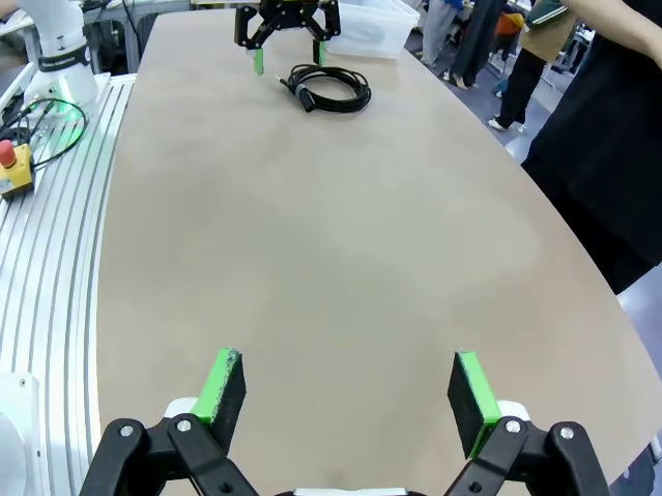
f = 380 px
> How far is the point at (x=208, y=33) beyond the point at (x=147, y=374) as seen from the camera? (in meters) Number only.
0.452
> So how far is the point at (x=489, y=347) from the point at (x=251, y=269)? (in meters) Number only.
0.240
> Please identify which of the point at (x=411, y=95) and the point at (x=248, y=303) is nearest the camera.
point at (x=248, y=303)
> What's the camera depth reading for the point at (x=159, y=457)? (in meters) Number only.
0.083
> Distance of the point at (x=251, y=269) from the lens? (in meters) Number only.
0.347
